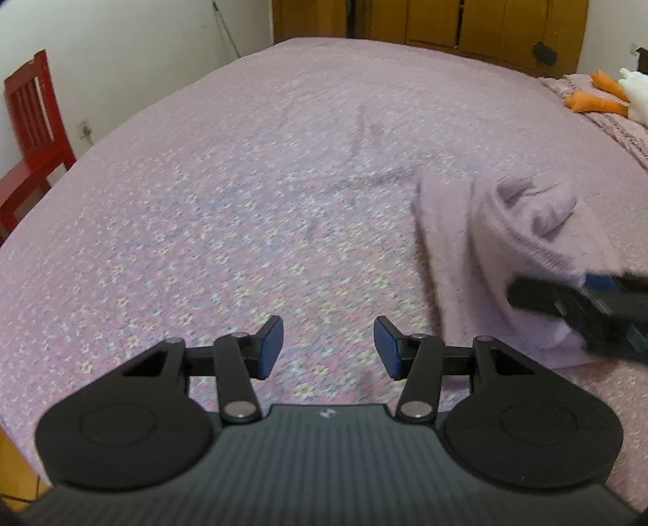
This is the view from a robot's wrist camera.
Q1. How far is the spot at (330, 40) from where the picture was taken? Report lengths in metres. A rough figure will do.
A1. 1.02 metres

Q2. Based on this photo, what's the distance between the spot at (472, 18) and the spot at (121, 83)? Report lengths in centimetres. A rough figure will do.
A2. 243 centimetres

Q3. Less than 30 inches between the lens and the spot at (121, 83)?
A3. No

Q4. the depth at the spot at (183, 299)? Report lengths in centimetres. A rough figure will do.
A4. 23 centimetres

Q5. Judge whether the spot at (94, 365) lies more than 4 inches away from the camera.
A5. Yes

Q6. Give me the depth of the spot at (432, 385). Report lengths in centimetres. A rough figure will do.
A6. 7 centimetres

